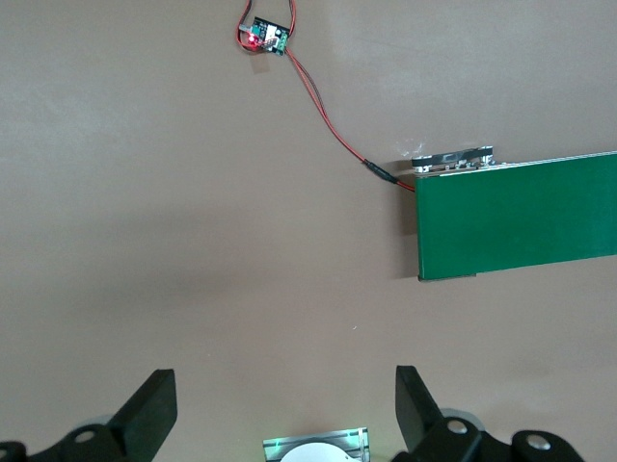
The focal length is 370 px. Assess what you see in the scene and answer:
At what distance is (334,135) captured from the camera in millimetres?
545

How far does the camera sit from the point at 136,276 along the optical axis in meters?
0.590

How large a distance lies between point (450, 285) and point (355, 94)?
1.120 feet

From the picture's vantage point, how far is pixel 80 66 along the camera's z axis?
505mm

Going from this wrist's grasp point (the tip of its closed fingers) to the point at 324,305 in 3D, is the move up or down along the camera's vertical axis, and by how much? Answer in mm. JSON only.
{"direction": "down", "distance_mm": 54}

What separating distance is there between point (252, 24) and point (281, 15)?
0.041 m

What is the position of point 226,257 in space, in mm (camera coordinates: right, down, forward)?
(-134, 35, 588)

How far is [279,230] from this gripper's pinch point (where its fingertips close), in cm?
42.4

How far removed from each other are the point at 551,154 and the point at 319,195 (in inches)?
14.22

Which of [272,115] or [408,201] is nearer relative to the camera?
[272,115]

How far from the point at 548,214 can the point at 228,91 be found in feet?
1.570

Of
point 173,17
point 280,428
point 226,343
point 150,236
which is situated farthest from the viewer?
point 280,428

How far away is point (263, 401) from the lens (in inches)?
26.17

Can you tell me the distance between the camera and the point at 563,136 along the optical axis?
1.837 feet

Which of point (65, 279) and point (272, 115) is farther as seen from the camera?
point (65, 279)

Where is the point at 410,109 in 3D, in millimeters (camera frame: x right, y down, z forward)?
(143, -183, 540)

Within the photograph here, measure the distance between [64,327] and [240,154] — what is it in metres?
0.410

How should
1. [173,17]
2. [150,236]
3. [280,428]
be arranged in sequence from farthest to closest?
[280,428] > [150,236] > [173,17]

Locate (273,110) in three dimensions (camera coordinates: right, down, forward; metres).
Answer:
(-0.055, -0.179, 0.532)

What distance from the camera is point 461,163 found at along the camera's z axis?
1.679ft

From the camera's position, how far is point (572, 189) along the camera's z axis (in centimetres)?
50.8

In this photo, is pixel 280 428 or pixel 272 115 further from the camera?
pixel 280 428

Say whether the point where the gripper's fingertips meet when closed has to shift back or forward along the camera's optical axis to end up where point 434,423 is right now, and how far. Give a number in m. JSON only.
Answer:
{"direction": "back", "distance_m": 0.053}

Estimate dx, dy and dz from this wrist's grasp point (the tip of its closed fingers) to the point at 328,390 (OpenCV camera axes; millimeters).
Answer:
(40, 214, 499)

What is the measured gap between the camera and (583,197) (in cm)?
51.2

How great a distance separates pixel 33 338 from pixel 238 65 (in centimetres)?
54.8

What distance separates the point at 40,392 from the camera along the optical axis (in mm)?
637
